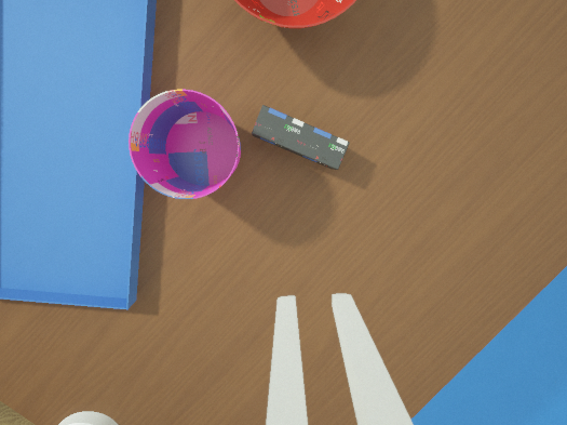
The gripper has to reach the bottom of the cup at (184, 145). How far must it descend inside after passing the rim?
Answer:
~3.2 inches.
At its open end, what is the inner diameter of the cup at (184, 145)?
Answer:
~3.6 inches.
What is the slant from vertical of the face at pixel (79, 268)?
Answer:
~90°.
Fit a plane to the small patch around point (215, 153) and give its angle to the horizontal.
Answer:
~0°.
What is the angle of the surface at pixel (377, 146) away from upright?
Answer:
~90°.
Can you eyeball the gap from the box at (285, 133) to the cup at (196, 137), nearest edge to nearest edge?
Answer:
~0.6 inches.
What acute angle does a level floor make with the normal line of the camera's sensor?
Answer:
~79°.
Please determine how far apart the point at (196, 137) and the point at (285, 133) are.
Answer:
~4.1 inches.
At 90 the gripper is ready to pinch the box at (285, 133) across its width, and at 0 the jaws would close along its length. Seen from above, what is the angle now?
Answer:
~25°.
